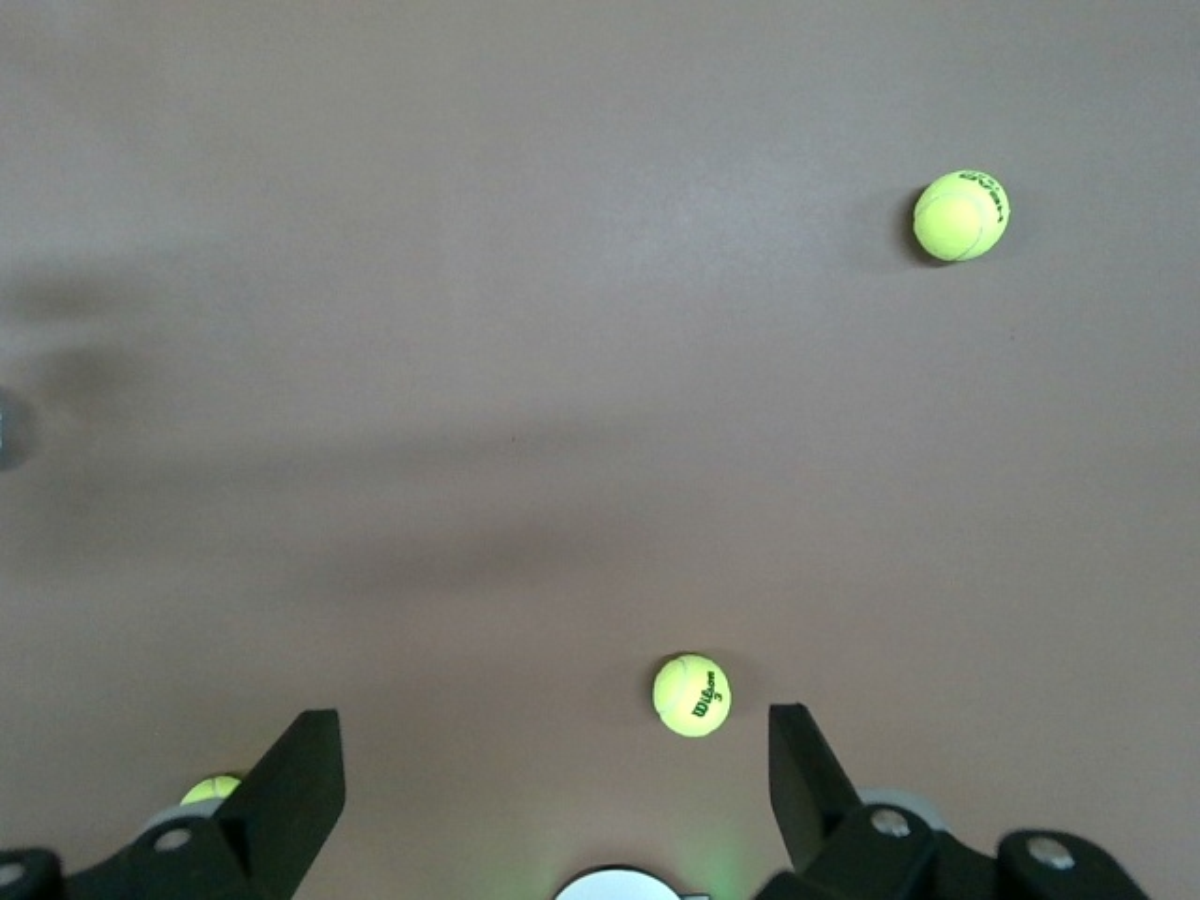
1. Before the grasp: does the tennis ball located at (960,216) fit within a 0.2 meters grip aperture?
Yes.
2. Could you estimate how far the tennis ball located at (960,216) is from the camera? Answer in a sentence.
The tennis ball located at (960,216) lies at roughly 0.538 meters from the camera.
